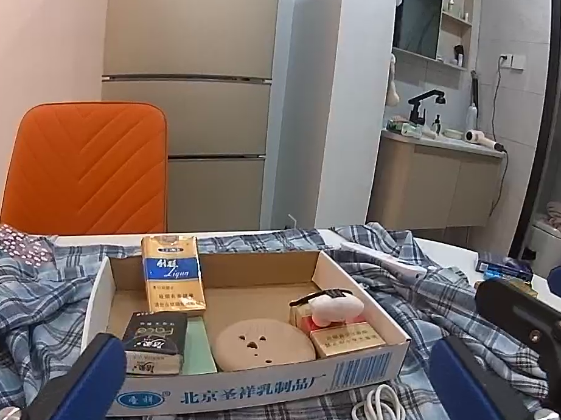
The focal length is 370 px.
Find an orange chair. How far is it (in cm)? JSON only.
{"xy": [88, 172], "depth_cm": 64.2}
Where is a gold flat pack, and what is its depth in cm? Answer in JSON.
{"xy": [347, 340], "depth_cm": 29.2}
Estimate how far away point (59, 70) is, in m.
1.26
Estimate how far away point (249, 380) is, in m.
0.23
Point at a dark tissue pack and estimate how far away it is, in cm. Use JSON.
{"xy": [155, 342], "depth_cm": 25.1}
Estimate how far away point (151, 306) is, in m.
0.31
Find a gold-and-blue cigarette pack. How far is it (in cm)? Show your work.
Pixel: (173, 275)
Edge pixels: (143, 277), (200, 269)
Apparent size = √((200 − 143)² + (277 − 269)²) = 58 px
Actual size ≈ 5.5 cm
Distance = focal length × actual size / apparent size = 370 × 5.5 / 58 = 35.1 cm
